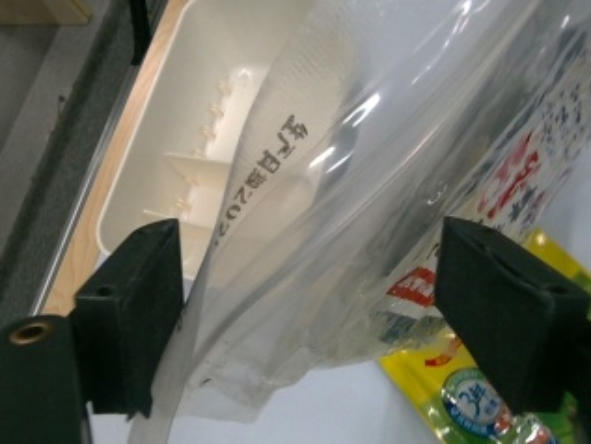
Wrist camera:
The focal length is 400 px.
Query: Work out whether point 245,56 or the white divided tray at 151,174 is the more distant one.
Result: Point 245,56.
Query: How far from the camera would you say point 207,25 is?
Result: 0.353 metres.
Query: Please determine whether point 30,166 is closer to the camera than point 476,58.
Result: No.
Query: Estimate the distance from the camera to point 58,338.
Result: 0.061 metres.
Query: Give the depth of point 297,247 relative to the camera.
Result: 0.102 metres.
Query: how far apart the white divided tray at 151,174 and point 30,166
Result: 1.255 metres.
Query: Quick sanity check: point 15,122 more than 2.1 metres out from the camera?
Result: No.
